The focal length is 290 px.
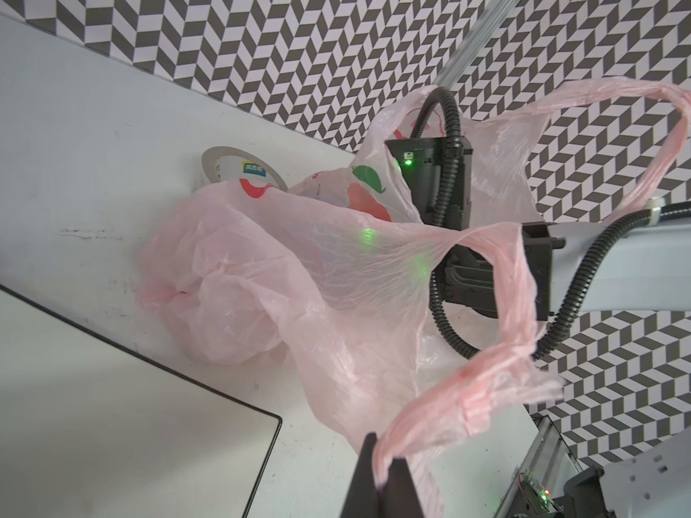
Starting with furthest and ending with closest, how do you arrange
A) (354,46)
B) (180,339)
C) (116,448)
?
(354,46), (180,339), (116,448)

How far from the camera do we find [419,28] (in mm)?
599

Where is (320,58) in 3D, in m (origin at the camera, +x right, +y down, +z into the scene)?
(-0.040, -0.344, 0.569)

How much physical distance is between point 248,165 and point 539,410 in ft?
2.396

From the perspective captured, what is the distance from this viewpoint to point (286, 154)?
0.551 m

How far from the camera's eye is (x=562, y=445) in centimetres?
53.4

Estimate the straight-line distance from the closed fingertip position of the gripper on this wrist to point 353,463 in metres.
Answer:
0.232

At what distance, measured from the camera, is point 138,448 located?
0.666ft

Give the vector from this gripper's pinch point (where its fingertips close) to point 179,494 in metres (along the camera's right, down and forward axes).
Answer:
(-0.122, 0.093, 0.109)

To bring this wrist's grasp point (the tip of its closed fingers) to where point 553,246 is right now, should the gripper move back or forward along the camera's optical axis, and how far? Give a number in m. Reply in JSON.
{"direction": "forward", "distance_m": 0.093}

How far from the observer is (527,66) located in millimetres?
597

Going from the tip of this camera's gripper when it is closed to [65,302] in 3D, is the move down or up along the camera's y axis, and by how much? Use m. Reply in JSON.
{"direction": "up", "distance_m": 0.026}

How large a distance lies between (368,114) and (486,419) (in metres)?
0.713

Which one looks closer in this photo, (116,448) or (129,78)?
(116,448)

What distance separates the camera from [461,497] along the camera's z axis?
33.1 cm

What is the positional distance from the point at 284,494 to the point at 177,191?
320mm

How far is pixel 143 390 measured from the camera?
0.224 meters

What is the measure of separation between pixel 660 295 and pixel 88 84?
57.7cm

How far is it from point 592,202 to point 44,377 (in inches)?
30.23

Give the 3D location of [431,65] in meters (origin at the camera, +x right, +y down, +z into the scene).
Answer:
(0.200, -0.409, 0.675)

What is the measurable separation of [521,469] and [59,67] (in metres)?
0.787

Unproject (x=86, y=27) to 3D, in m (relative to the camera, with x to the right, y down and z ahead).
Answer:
(-0.326, -0.272, 0.427)

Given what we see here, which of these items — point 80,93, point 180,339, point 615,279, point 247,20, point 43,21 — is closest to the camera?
point 615,279

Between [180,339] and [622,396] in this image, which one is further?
[622,396]

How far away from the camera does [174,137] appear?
1.353 feet

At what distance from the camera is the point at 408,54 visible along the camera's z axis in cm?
63.3
